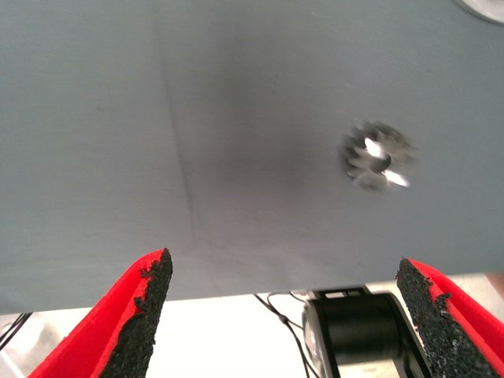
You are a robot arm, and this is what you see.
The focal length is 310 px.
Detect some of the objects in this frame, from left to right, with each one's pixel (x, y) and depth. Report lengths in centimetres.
black cable: [283, 318]; 73.6 cm
silver metal gear: [379, 157]; 21.4 cm

